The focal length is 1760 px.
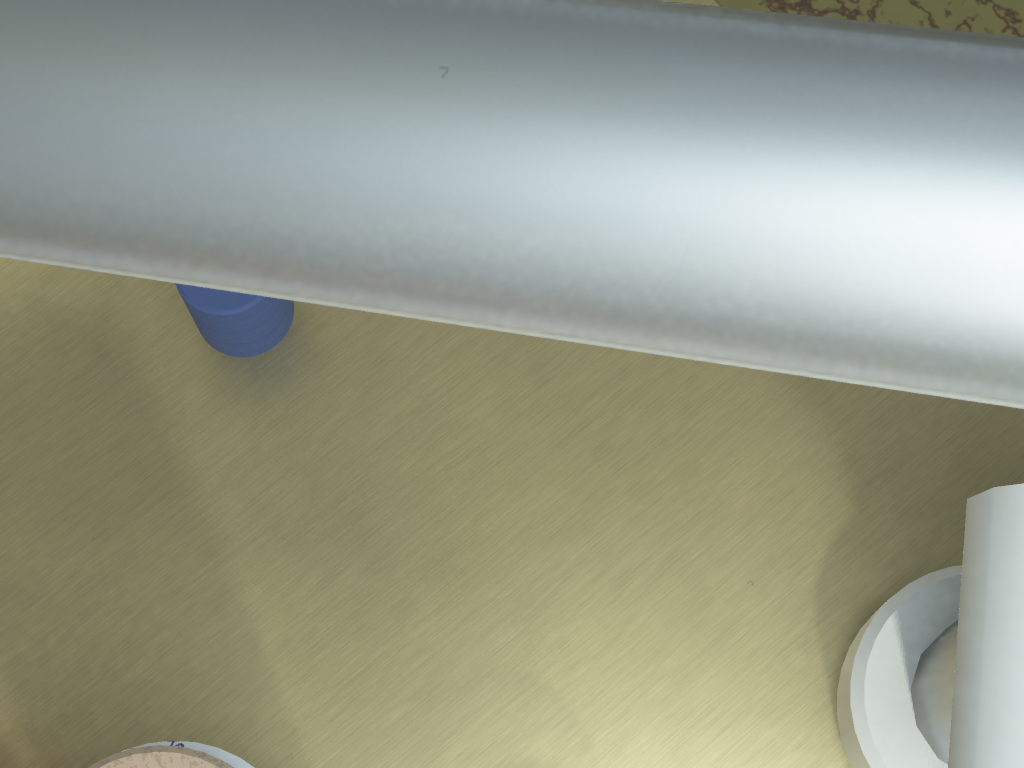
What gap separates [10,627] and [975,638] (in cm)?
34.7

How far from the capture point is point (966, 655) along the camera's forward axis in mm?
491

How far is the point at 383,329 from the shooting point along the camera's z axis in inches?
26.58

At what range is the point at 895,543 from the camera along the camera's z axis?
649 millimetres

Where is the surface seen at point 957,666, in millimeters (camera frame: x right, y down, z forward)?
(125, 80, 495)

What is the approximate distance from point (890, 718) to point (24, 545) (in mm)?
318

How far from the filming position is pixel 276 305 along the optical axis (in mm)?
644

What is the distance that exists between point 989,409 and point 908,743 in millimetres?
141

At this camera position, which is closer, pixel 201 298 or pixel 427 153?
pixel 427 153

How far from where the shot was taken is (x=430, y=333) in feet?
2.213

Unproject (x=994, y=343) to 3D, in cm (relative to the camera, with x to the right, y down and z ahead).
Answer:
(6.9, -0.6, 25.2)

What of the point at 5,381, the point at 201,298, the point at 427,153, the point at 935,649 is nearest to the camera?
the point at 427,153

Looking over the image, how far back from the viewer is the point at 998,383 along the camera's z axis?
25.9cm

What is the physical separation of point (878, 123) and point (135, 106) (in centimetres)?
11.4

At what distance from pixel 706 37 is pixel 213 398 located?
1.418 feet

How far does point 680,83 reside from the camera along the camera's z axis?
0.258 m

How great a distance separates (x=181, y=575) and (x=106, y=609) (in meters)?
0.030

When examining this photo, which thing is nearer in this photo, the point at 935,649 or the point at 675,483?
the point at 935,649

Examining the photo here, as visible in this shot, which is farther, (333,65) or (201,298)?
(201,298)

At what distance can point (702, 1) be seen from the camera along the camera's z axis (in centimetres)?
71.8

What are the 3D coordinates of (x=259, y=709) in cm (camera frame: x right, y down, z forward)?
(-9.1, 11.7, 63.1)

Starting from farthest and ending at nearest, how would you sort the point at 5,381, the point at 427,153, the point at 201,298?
the point at 5,381, the point at 201,298, the point at 427,153

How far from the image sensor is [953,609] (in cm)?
60.6
